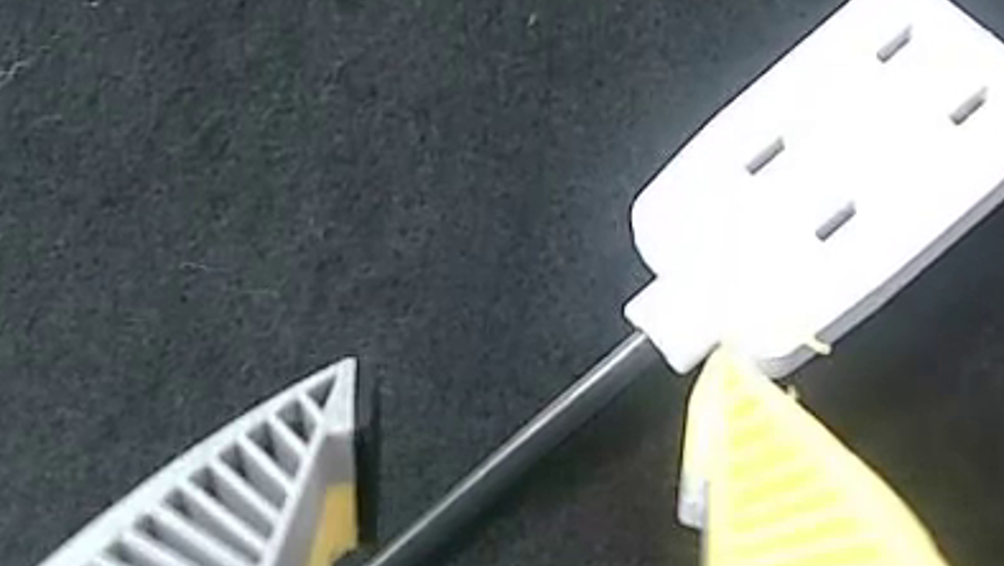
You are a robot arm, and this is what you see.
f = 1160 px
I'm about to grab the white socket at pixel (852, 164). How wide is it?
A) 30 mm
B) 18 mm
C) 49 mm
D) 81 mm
A
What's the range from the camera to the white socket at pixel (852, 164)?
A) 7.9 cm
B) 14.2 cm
B
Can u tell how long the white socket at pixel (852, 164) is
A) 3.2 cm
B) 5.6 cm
B
